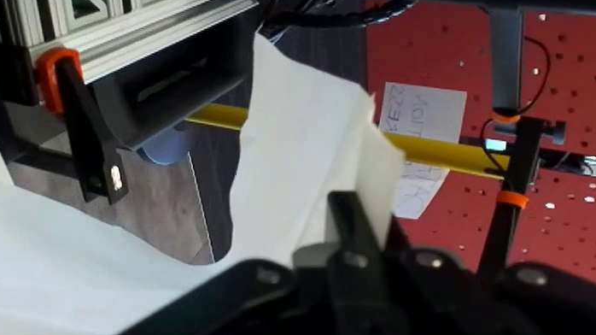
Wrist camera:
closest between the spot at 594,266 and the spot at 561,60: The spot at 561,60
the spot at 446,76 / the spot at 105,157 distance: 3.00 metres
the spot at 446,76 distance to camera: 3.23 metres
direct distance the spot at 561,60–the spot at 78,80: 2.90 metres
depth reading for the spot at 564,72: 2.95 metres
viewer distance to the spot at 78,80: 0.38 metres
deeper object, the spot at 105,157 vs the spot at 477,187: The spot at 477,187
